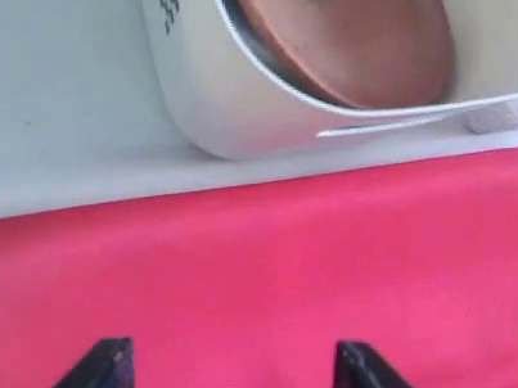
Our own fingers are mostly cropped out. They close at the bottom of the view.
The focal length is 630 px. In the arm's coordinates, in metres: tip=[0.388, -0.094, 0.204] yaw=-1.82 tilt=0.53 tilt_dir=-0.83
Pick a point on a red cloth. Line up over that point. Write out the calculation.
Red cloth: at (491, 270)
Spot straight below the gripper: (109, 312)
Offset right in the image ≈ 0.240 m
Offset up in the image ≈ 0.021 m
Image right, in the arm's axes = (cos(yaw), sin(yaw)) = (cos(-1.82), sin(-1.82)) = (-0.247, -0.969)
Image up, in the arm's axes = (-sin(yaw), cos(yaw)) = (0.969, -0.247)
Move = offset right × image right + offset up × image up = 0.240 × (-0.247, -0.969) + 0.021 × (0.969, -0.247) = (-0.039, -0.238) m
Goal = tip + move = (0.388, -0.094) + (-0.039, -0.238) = (0.349, -0.332) m
Length of the move = √((-0.039)² + (-0.238)²) = 0.241 m
Lined up to begin with (within 0.02 m)? 0.241 ≥ 0.02, so no
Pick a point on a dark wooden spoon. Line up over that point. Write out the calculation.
Dark wooden spoon: at (348, 10)
Spot straight below the gripper: (109, 312)
Offset right in the image ≈ 0.109 m
Offset up in the image ≈ 0.150 m
Image right, in the arm's axes = (cos(yaw), sin(yaw)) = (cos(-1.82), sin(-1.82)) = (-0.247, -0.969)
Image up, in the arm's axes = (-sin(yaw), cos(yaw)) = (0.969, -0.247)
Move = offset right × image right + offset up × image up = 0.109 × (-0.247, -0.969) + 0.150 × (0.969, -0.247) = (0.118, -0.143) m
Goal = tip + move = (0.388, -0.094) + (0.118, -0.143) = (0.506, -0.237) m
Length of the move = √(0.118² + (-0.143)²) = 0.185 m
Lined up to begin with (within 0.02 m)? 0.185 ≥ 0.02, so no
